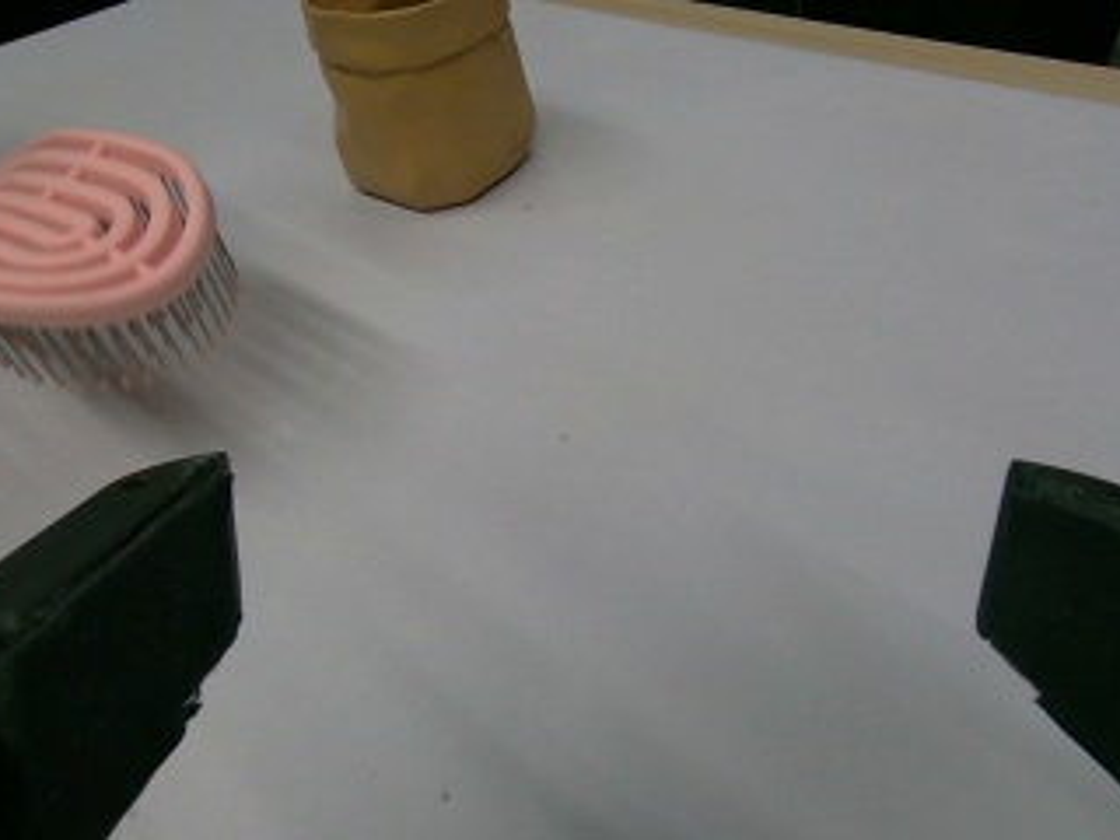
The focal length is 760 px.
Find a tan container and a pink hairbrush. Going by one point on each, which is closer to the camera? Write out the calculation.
Tan container: at (425, 92), depth ~ 27.4 cm
Pink hairbrush: at (54, 236), depth ~ 19.8 cm
Depths: 19.8 < 27.4
Answer: pink hairbrush
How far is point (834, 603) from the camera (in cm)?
17.3
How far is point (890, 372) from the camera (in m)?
0.222
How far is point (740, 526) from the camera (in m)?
0.191
